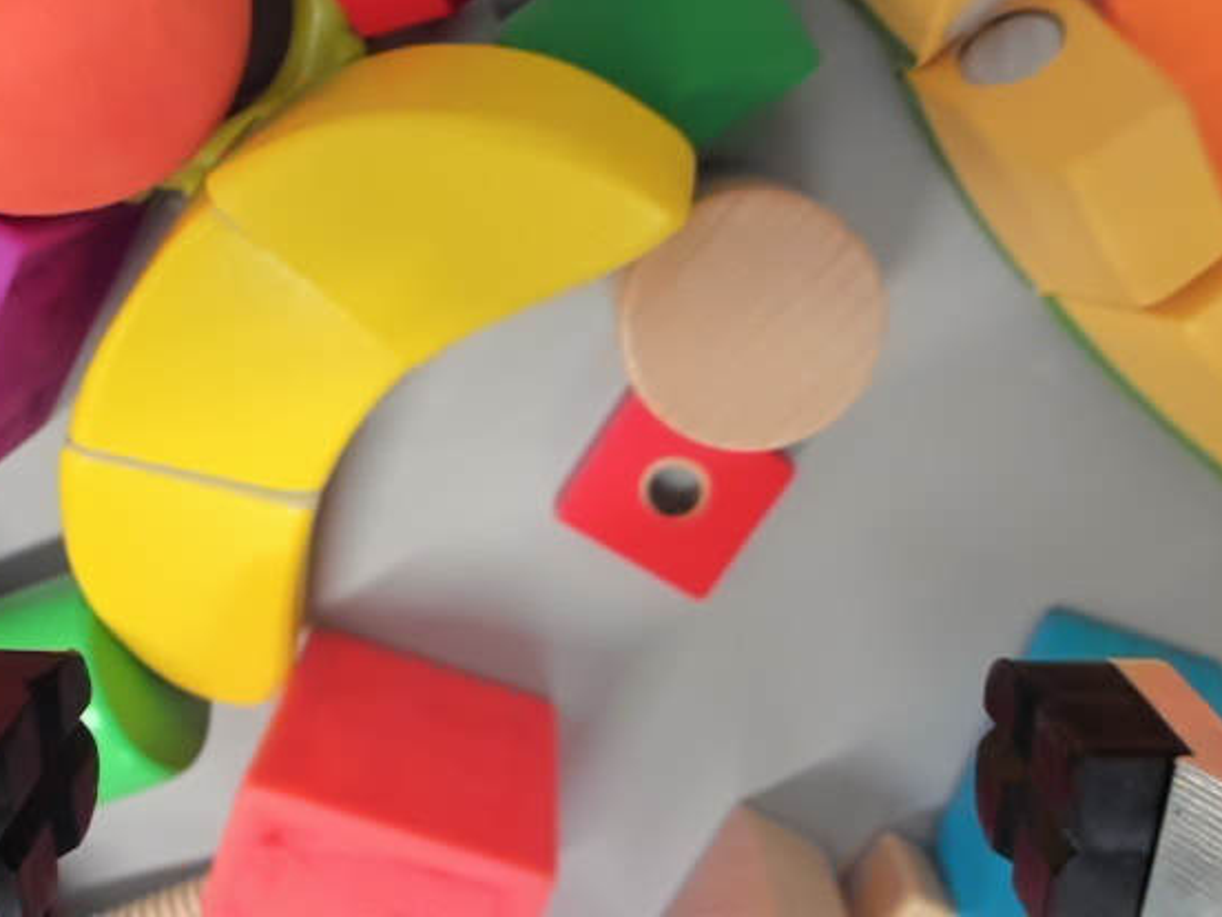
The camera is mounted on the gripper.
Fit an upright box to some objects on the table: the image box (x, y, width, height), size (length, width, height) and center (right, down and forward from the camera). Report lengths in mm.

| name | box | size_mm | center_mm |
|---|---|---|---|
| yellow toy banana | [62, 47, 633, 655] | [129, 56, 55] | [-48, -16, 187] |

